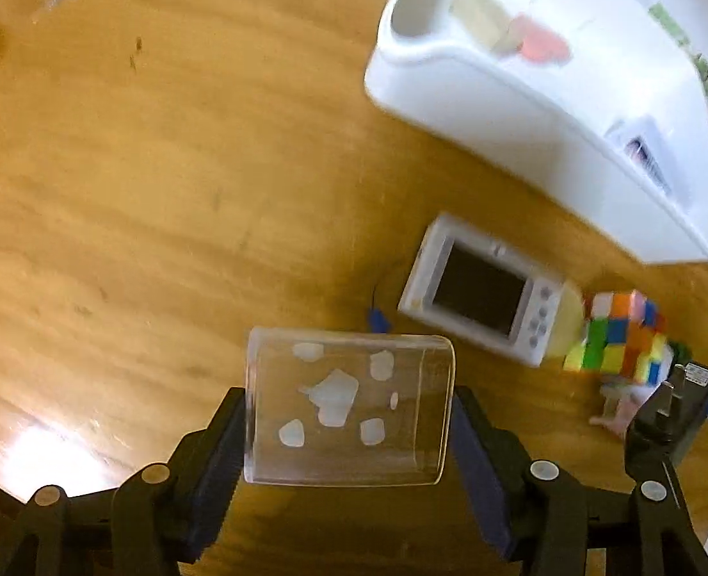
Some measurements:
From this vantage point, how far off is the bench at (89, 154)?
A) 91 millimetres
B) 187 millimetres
B) 187 millimetres
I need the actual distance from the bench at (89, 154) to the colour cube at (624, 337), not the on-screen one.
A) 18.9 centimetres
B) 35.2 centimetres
B) 35.2 centimetres
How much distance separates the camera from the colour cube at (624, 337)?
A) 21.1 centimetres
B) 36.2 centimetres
A) 21.1 centimetres
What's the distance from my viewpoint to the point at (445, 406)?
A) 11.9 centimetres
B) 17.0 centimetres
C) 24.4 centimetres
A) 11.9 centimetres
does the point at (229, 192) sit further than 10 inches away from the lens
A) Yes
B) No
B) No
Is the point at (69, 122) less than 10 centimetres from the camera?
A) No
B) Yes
A) No
